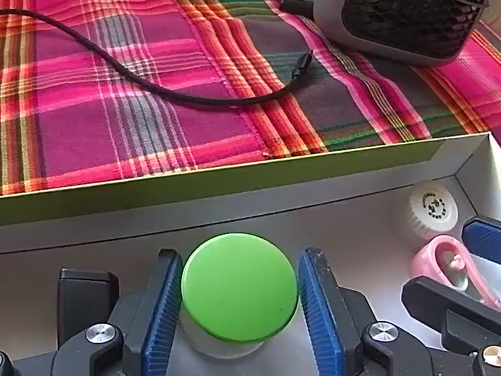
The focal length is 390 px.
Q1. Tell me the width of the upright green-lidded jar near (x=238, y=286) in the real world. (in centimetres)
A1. I'd estimate 3.2 cm.

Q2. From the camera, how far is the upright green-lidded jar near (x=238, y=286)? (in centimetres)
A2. Estimated at 10.1 cm.

